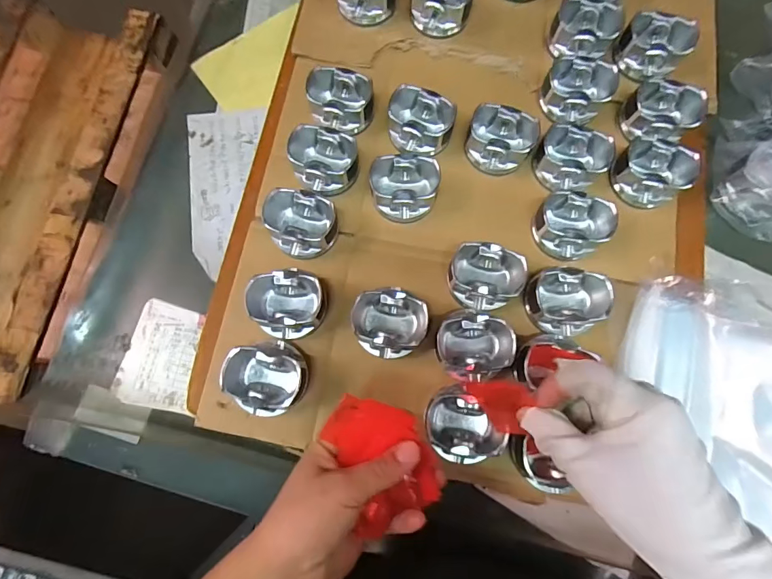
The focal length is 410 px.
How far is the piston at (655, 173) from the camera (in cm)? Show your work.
Edges: (609, 173), (700, 173)
Real size ≈ 9.8 cm
Size in pixels = 700 - 609 = 91 px
Depth = focal length * real size / size in pixels = 410 * 9.8 / 91 = 44.2 cm
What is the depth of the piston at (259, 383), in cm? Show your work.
Edges: (219, 378), (309, 378)
Real size ≈ 8.5 cm
Size in pixels = 309 - 219 = 90 px
Depth = focal length * real size / size in pixels = 410 * 8.5 / 90 = 38.7 cm
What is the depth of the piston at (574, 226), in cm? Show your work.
Edges: (531, 226), (617, 226)
Real size ≈ 8.9 cm
Size in pixels = 617 - 531 = 86 px
Depth = focal length * real size / size in pixels = 410 * 8.9 / 86 = 42.4 cm
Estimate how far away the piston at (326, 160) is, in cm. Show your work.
Edges: (286, 156), (358, 156)
Real size ≈ 7.7 cm
Size in pixels = 358 - 286 = 72 px
Depth = focal length * real size / size in pixels = 410 * 7.7 / 72 = 43.8 cm
